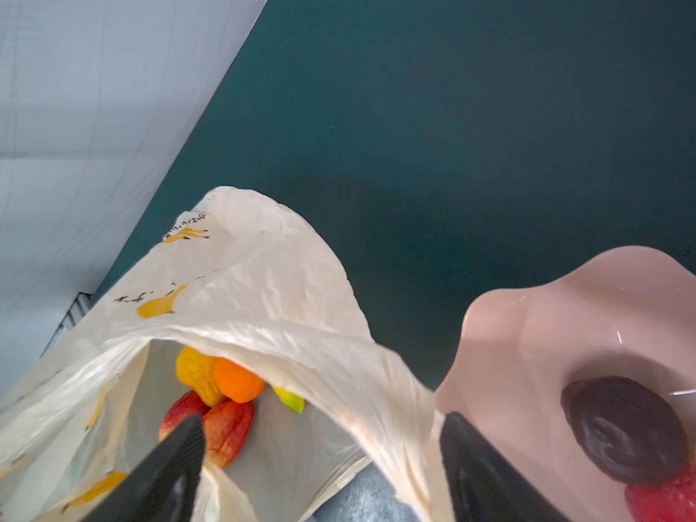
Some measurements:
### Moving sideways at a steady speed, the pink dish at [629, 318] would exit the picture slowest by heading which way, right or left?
left

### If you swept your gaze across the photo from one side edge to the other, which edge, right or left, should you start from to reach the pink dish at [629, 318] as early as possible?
right

